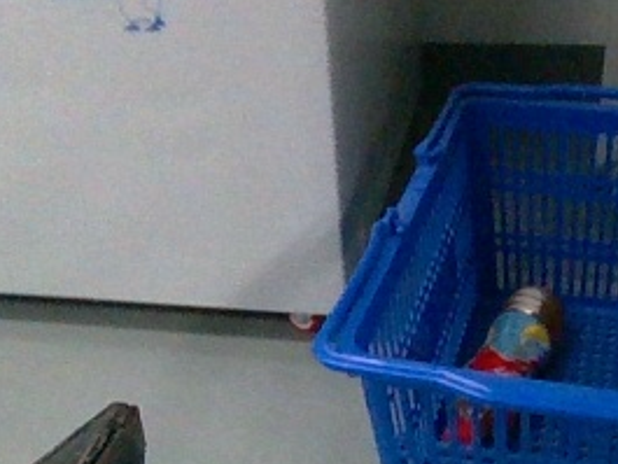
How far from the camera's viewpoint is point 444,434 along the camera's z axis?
26.01 inches

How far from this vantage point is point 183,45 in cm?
81.3

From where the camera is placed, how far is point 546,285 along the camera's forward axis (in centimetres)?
94.7

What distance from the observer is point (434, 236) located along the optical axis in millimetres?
792

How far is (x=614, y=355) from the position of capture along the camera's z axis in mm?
876
